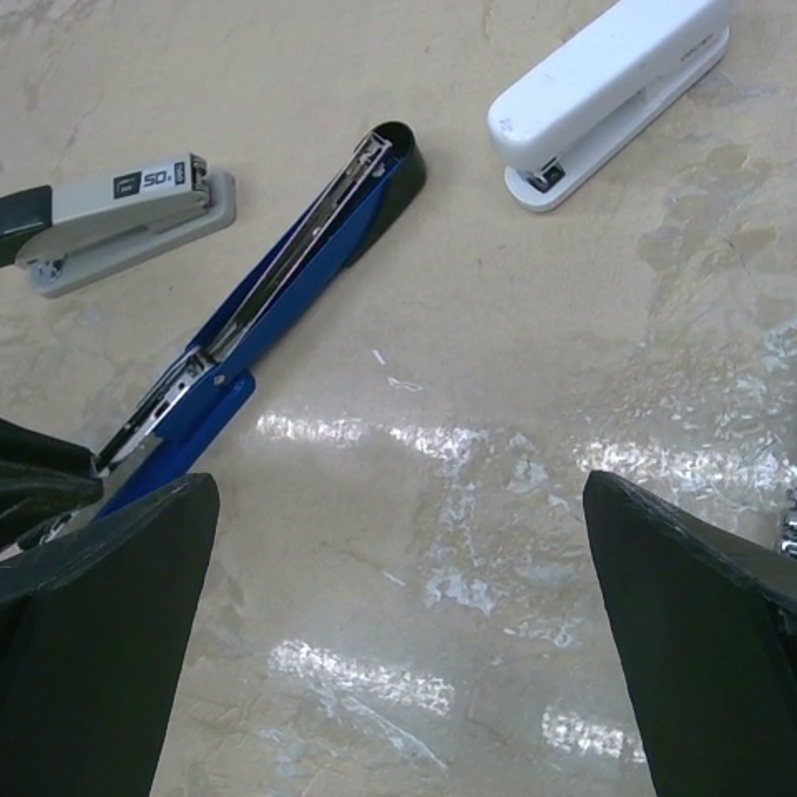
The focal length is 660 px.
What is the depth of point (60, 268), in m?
0.39
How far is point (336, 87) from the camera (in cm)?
34.6
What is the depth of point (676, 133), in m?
0.27
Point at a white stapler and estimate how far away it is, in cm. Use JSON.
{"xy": [576, 108], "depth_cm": 23.9}
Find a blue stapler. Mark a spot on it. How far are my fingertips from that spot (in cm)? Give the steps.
Where the fingertips would meet: at (397, 487), depth ≈ 14.9 cm
Blue stapler: at (203, 389), depth ≈ 31.1 cm
Ahead = object depth - fingertip depth = 31.1 - 14.9 = 16.2 cm
Right of the fingertips ≈ -9.4 cm
Down from the fingertips ≈ -2.7 cm
Total distance = √(ahead² + right² + down²) = √(16.2² + (-9.4)² + (-2.7)²) = 18.9 cm
